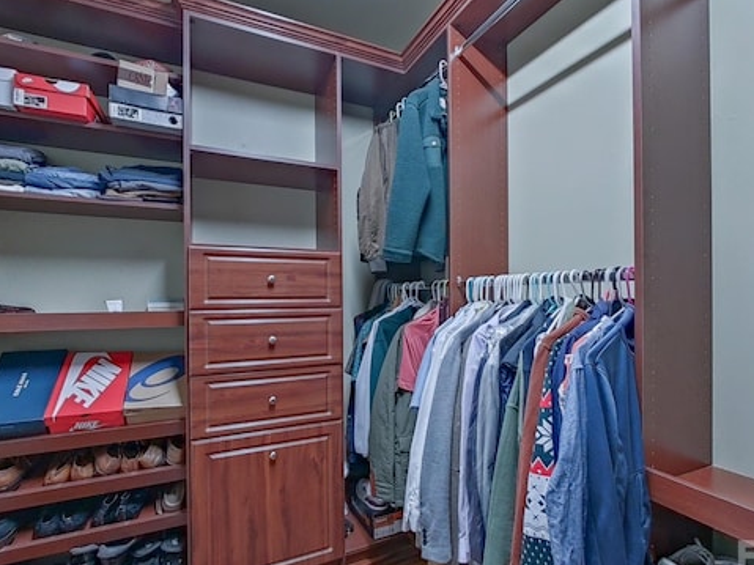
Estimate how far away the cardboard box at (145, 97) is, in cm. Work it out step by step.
Edge pixels: (108, 92), (182, 106)
Physical size parallel to the image plane ≈ 26.7 cm
Size in pixels = √((182 − 108)² + (106 − 92)²) = 75 px
Focal length ≈ 410 px
Depth = focal length × physical size ÷ size in pixels = 410 × 26.7 ÷ 75 = 146.0 cm
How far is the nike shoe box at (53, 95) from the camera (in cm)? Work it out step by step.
Edge pixels: (12, 95), (104, 113)
Physical size parallel to the image plane ≈ 30.4 cm
Size in pixels = √((104 − 12)² + (113 − 95)²) = 94 px
Depth = focal length × physical size ÷ size in pixels = 410 × 30.4 ÷ 94 = 132.6 cm
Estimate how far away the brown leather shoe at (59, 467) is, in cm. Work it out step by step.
Edge pixels: (57, 454), (57, 484)
Physical size parallel to the image plane ≈ 10.1 cm
Size in pixels = 484 − 454 = 30 px
Depth = focal length × physical size ÷ size in pixels = 410 × 10.1 ÷ 30 = 138.0 cm
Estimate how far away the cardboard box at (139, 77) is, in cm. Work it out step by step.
Edge pixels: (117, 72), (168, 80)
Physical size parallel to the image plane ≈ 18.5 cm
Size in pixels = √((168 − 117)² + (80 − 72)²) = 52 px
Depth = focal length × physical size ÷ size in pixels = 410 × 18.5 ÷ 52 = 145.9 cm
